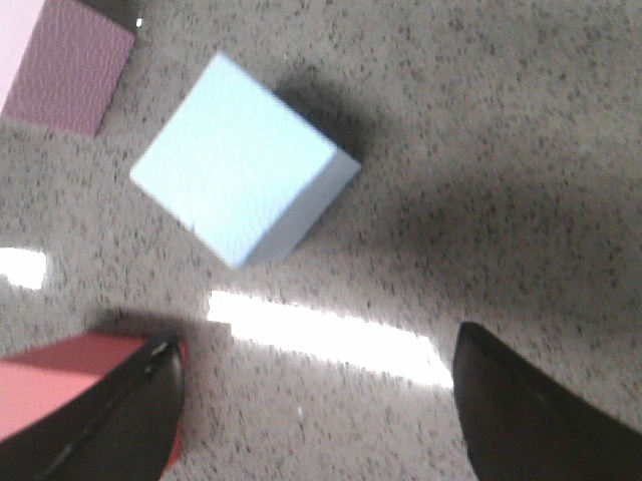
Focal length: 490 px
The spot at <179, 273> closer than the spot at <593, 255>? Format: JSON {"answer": false}
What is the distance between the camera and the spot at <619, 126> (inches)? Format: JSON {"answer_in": 8.3}
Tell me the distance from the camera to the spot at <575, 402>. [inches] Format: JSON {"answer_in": 3.2}
